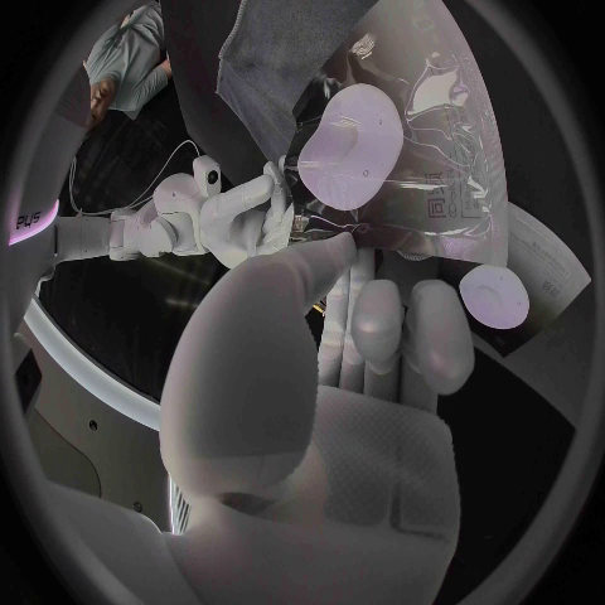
The camera's distance to the point at 266,129 comes out to 190 mm.
A string stretched from the point at 167,366 to the point at 266,140 would measure 1494 mm.
In this image, the depth of the point at 164,356 is roughly 1045 mm.
Measured from the camera, the point at 167,366 is 1081 mm away.
The camera's distance to the point at 266,140 comes out to 212 mm.
From the viewpoint of this photo, the point at 289,120 is 153 mm away.
The point at 266,129 and the point at 164,356 are 1447 mm apart.
